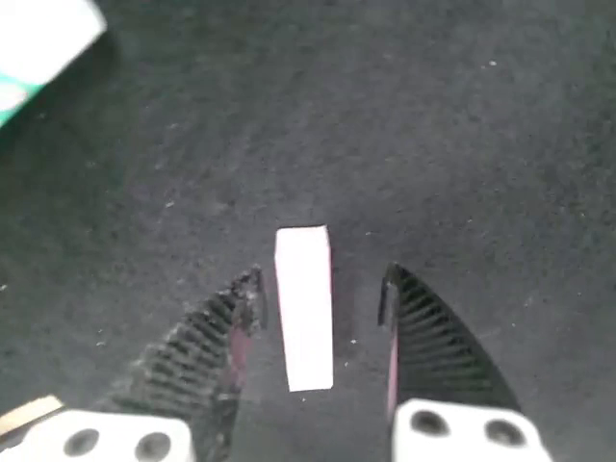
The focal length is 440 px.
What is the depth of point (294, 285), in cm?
13.8
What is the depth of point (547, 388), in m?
0.179
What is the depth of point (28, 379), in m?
0.179
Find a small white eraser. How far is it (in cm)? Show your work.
Location: (302, 247)
Opposite edges: (280, 310), (331, 307)
Span in the image = √((331 − 280)² + (310 − 307)²) = 51 px
Actual span ≈ 1.7 cm
Depth = focal length × actual span ÷ span in the image = 440 × 1.7 ÷ 51 = 14.7 cm
